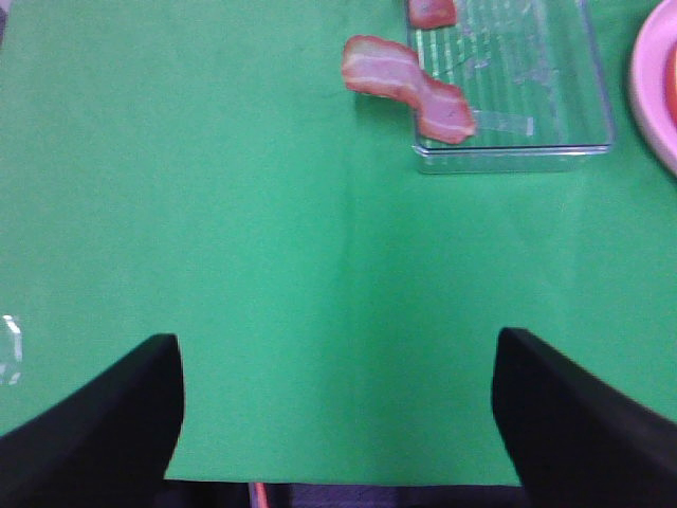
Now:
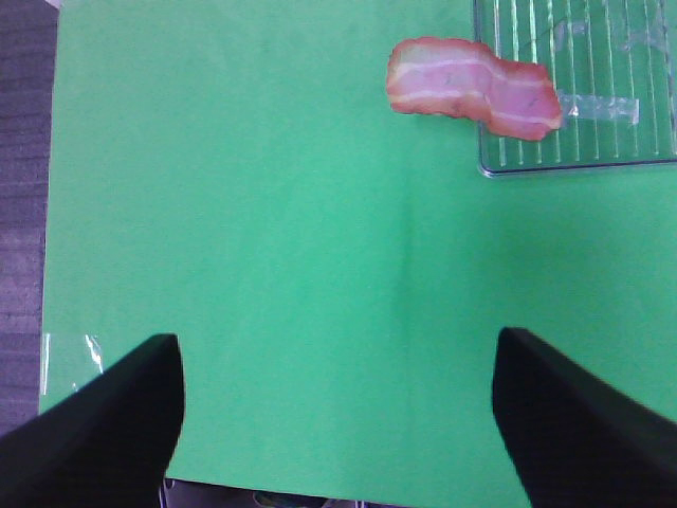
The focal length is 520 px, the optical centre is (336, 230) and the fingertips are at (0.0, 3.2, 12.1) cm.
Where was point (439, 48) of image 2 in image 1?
[382, 46]
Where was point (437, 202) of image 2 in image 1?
[375, 193]
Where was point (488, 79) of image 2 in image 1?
[419, 83]
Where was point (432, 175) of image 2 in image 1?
[370, 168]
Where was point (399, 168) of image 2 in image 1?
[340, 162]
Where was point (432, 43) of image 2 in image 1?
[377, 42]
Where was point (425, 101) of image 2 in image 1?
[373, 84]
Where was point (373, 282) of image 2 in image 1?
[316, 265]
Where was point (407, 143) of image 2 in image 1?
[348, 141]
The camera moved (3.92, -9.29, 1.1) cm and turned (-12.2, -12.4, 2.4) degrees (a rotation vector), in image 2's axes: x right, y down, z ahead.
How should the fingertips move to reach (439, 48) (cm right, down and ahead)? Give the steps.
Match in image 1: (382, 46)
Lens distortion: small
Corrected for the turn = (382, 46) rotated by (12.2, 12.4, -2.4) degrees = (500, -108)
Parallax in y = -108 - 48 = -156 px
Pixels from centre = -108 - 230 = -338 px
Depth = (focal length * move down - pixels from centre * move ahead) / parallax = (520 * (-9.29) - (-338) * 1.1) / (-156) = (-4830.8 - (-371.8)) / (-156) = -4459 / (-156) = 28.6 cm
Right of the camera = (x - centre x) * depth / focal length = (439 - 336) * 28.6 / 520 = 5.7 cm
Down from the camera = (y - centre y) * depth / focal length = (48 - 230) * 28.6 / 520 = -10.0 cm
Offset = (right, down, depth) - fingertips = (5.7, -10.0, 28.6) - (0.0, 3.2, 12.1) = (5.7, -13.2, 16.5) cm
If I closed now, would that point be between the fingertips? no
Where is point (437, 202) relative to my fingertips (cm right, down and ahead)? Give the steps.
Match in image 1: (375, 193)
Lens distortion: small
Corrected for the turn = (375, 193) rotated by (12.2, 12.4, -2.4) degrees = (492, 70)
Parallax in y = 70 - 202 = -132 px
Pixels from centre = 70 - 230 = -160 px
Depth = (focal length * move down - pixels from centre * move ahead) / parallax = (520 * (-9.29) - (-160) * 1.1) / (-132) = (-4830.8 - (-176)) / (-132) = -4654.8 / (-132) = 35.3 cm
Right of the camera = (x - centre x) * depth / focal length = (437 - 336) * 35.3 / 520 = 6.9 cm
Down from the camera = (y - centre y) * depth / focal length = (202 - 230) * 35.3 / 520 = -1.9 cm
Offset = (right, down, depth) - fingertips = (6.9, -1.9, 35.3) - (0.0, 3.2, 12.1) = (6.9, -5.1, 23.2) cm
If I closed now, would that point be between the fingertips? no
